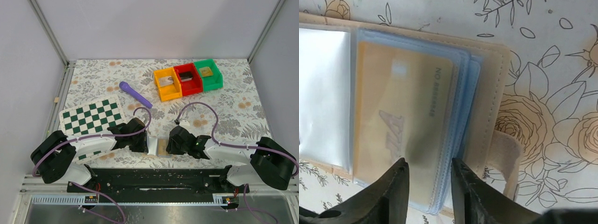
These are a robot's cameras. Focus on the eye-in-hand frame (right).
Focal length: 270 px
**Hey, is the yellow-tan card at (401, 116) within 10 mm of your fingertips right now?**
no

